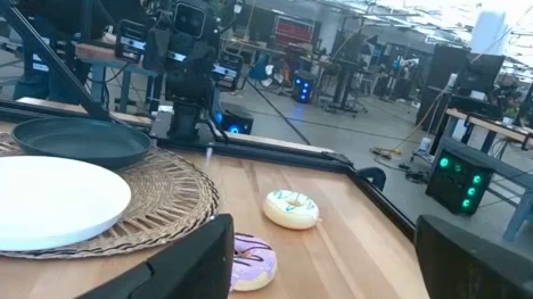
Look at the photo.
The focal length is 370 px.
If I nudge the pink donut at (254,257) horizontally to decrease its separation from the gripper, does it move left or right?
Right.
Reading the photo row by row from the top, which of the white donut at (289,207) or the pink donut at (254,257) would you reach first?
The white donut.
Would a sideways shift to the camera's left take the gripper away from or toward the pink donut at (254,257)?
Toward.
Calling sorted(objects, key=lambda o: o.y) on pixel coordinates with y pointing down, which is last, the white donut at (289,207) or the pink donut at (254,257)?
The pink donut.
